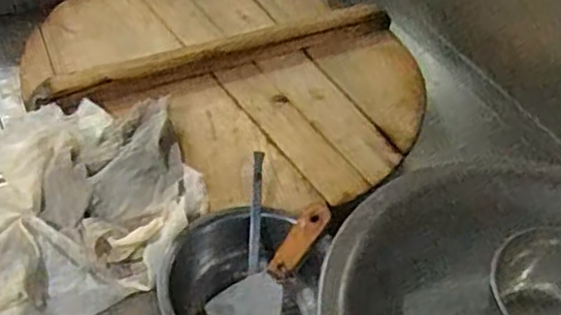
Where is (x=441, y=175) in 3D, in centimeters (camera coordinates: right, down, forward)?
(17.7, 2.1, 76.3)

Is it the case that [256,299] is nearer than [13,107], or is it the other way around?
[256,299]

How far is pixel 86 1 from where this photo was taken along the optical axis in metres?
1.054

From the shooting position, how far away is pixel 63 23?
98.1 centimetres

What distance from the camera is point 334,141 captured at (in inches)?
35.43

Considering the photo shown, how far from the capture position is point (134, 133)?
0.813 metres

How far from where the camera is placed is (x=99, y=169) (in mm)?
788

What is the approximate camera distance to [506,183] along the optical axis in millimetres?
809

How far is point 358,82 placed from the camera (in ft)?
3.200

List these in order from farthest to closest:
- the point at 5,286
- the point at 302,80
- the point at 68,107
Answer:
the point at 302,80 → the point at 68,107 → the point at 5,286

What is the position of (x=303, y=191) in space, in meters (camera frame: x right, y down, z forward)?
(0.028, 0.042, 0.834)

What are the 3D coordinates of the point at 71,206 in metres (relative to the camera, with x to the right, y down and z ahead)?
(-0.252, 0.060, 0.789)

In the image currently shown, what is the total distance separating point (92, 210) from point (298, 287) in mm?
261

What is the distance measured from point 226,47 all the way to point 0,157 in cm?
35.7

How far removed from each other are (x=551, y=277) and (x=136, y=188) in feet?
1.612

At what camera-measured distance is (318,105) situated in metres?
0.942

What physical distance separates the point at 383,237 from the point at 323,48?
379mm

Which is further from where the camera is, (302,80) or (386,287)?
(302,80)

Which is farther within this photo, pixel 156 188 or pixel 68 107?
pixel 68 107

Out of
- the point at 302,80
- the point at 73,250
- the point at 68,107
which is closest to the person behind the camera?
the point at 73,250

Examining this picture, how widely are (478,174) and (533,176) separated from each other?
0.076 meters

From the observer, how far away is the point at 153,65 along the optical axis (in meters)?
0.918

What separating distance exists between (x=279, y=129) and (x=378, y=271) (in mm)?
241
